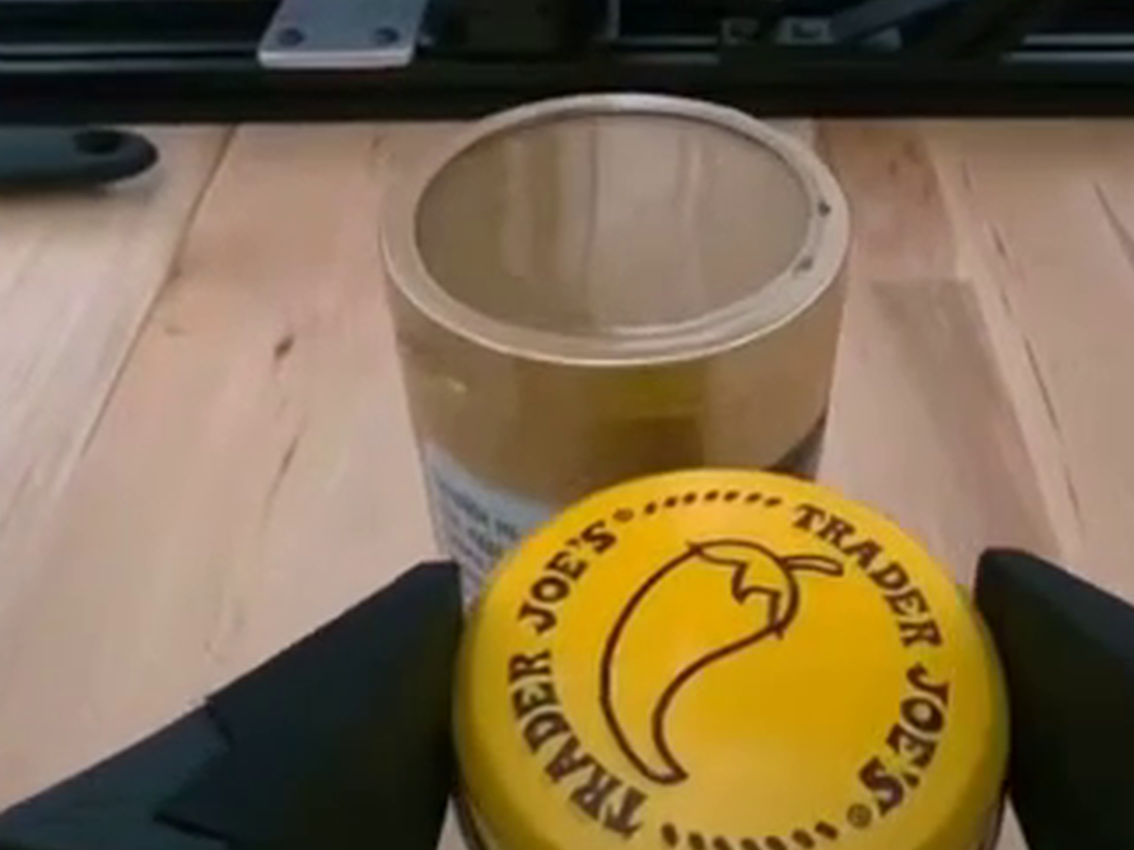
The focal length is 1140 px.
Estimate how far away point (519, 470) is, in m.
0.136
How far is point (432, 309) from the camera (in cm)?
13.2
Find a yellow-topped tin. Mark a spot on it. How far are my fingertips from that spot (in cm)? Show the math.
Where the fingertips would meet: at (734, 613), depth: about 11.0 cm
Yellow-topped tin: at (733, 704), depth: about 9.4 cm
Forward = object depth - fingertip depth = 9.4 - 11.0 = -1.6 cm
Right of the fingertips: about -0.1 cm
Down from the fingertips: about 0.5 cm
Total distance = sqrt(forward^2 + right^2 + down^2) = sqrt((-1.6)^2 + (-0.1)^2 + 0.5^2) = 1.7 cm
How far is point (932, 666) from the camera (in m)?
0.097
